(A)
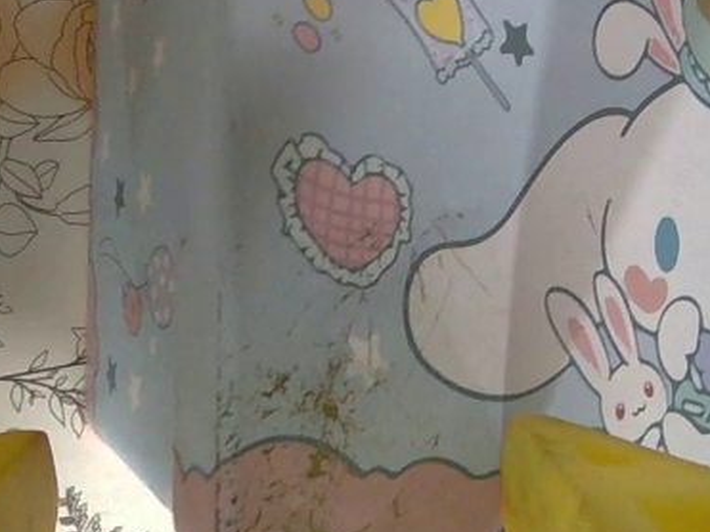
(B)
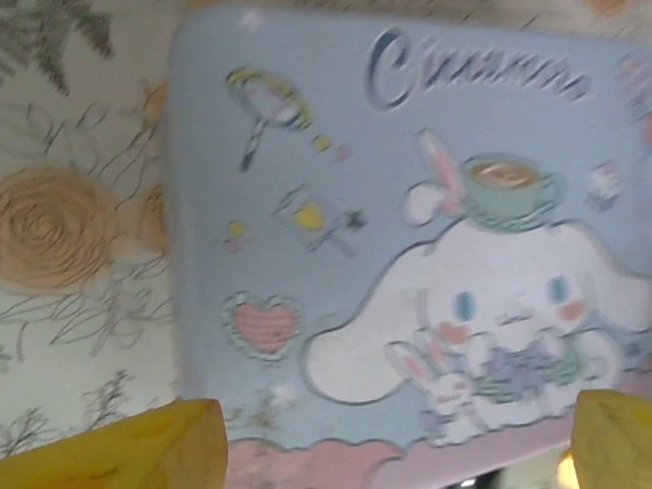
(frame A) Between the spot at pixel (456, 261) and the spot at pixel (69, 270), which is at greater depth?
The spot at pixel (69, 270)

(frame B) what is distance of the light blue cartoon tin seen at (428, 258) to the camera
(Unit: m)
~0.158 meters

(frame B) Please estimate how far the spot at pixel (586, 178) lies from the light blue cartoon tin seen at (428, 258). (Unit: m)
~0.065 meters

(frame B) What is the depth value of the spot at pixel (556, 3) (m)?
~0.277 meters

